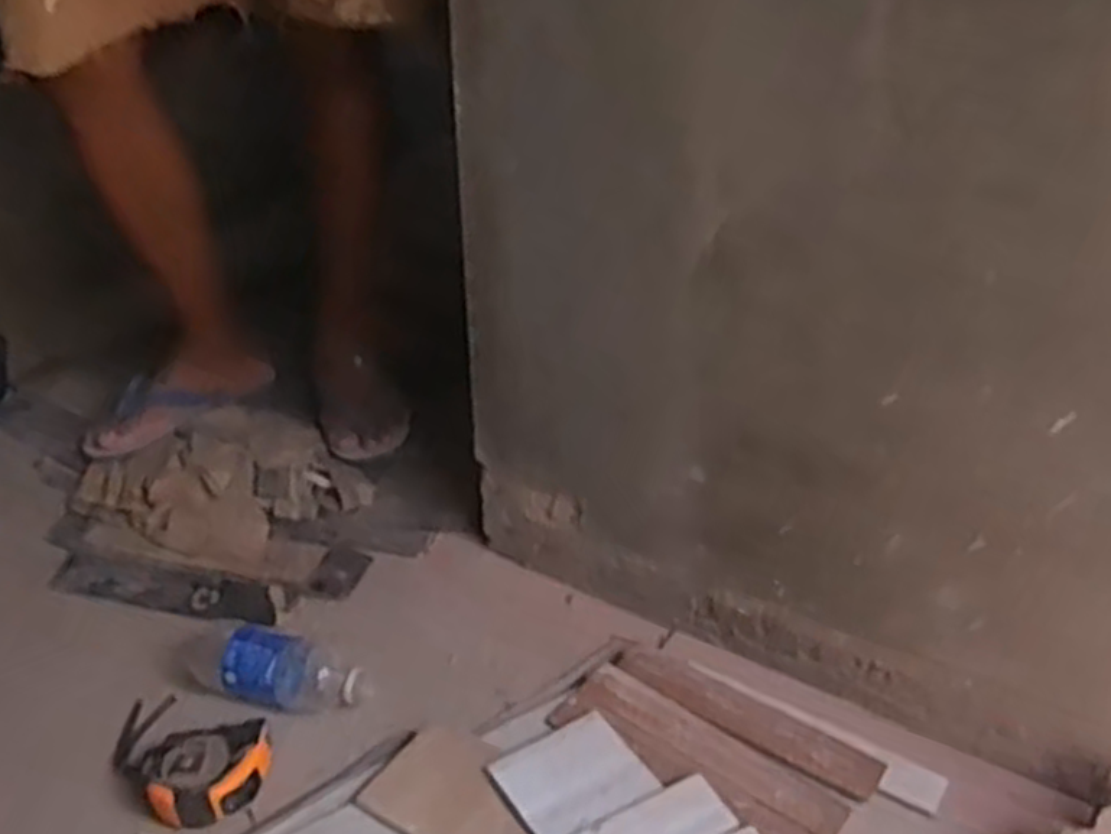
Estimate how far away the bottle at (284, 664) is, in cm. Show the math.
Endpoints: (189, 643), (358, 699)
True span ≈ 15.5 cm
Apparent span = √((358 − 189)² + (699 − 643)²) = 178 px
Focal length ≈ 1070 px
Distance from the camera = focal length × true span ÷ apparent span = 1070 × 15.5 ÷ 178 = 93.2 cm
